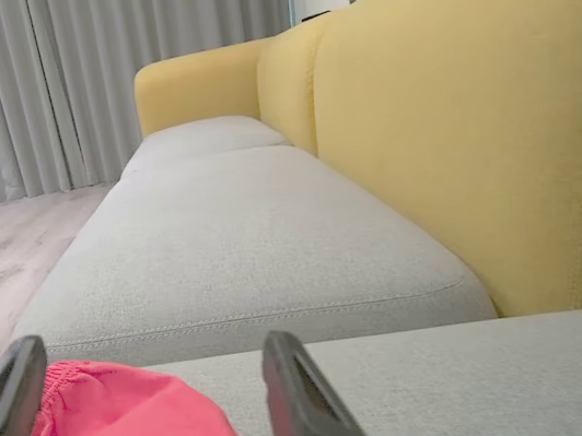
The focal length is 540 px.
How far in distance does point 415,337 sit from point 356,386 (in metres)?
0.101

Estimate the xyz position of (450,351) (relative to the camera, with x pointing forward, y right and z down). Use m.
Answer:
(0.410, 0.110, 0.095)

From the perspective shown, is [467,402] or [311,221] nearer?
[467,402]

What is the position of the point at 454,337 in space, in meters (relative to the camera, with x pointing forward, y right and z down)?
(0.439, 0.120, 0.091)

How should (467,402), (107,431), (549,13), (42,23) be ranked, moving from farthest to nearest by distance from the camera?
(42,23)
(549,13)
(467,402)
(107,431)

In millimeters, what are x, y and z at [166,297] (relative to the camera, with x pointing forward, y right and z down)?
(604, -139, 89)

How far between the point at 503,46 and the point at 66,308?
0.544 metres

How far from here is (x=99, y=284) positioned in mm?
650

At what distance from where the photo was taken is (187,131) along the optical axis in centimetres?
236.7

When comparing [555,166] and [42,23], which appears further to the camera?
[42,23]

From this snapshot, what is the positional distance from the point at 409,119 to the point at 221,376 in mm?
623

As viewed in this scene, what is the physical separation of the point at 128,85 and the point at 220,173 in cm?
252.4

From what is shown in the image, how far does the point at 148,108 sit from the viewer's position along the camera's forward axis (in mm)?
2778

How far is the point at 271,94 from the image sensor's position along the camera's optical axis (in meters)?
2.234

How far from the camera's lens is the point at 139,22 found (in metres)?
3.428

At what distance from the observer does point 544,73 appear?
58.5cm

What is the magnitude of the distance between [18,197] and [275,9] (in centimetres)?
204.1

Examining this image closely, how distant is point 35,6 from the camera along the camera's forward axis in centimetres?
329.8

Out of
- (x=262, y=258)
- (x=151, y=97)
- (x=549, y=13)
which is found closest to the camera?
(x=549, y=13)

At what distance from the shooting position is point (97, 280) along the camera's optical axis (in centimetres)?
66.3

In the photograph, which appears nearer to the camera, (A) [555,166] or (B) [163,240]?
(A) [555,166]

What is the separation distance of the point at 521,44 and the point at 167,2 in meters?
3.193

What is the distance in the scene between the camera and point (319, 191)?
97.6 cm
